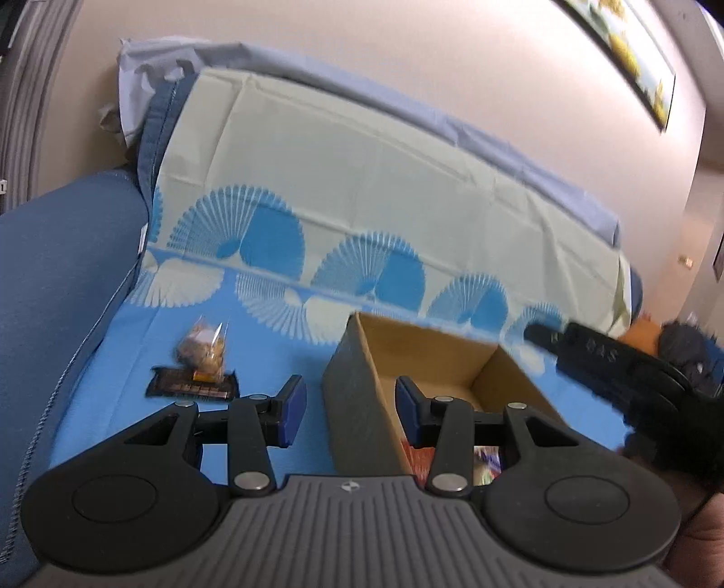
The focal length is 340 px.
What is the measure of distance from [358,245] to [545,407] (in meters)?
0.479

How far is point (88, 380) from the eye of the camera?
0.311 metres

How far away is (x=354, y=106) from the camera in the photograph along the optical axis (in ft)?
2.053

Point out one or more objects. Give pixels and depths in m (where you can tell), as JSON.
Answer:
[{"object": "purple-printed wrapper", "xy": [487, 463]}, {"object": "red packet", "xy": [416, 457]}, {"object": "cardboard box", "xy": [362, 407], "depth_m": 0.346}, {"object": "dark flat bar", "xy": [192, 385], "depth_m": 0.374}]

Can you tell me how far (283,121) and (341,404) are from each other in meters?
0.526

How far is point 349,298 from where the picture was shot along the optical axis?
0.734 m

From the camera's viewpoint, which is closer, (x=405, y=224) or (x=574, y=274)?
(x=405, y=224)

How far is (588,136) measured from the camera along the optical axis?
0.906 meters

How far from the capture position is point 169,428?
3.17 inches

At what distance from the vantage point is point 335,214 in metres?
0.671

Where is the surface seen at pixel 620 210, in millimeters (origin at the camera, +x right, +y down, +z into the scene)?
(1161, -395, 1080)

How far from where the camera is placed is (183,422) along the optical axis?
3.16 inches

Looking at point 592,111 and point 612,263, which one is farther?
point 612,263

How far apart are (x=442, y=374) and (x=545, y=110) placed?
92.9 cm

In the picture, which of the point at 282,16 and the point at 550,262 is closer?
the point at 282,16

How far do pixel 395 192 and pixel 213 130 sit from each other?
1.306 ft

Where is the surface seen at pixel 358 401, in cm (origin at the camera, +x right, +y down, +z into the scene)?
(0.5, 11.0, 36.0)

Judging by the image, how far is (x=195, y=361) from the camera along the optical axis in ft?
1.293
